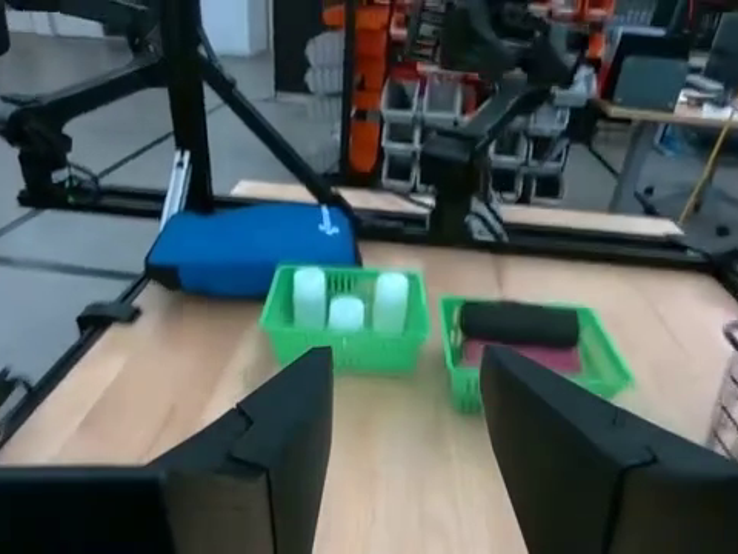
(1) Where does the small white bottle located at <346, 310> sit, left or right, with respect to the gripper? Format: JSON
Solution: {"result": "left"}
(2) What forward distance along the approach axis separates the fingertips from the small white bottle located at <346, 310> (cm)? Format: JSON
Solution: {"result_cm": 32.1}
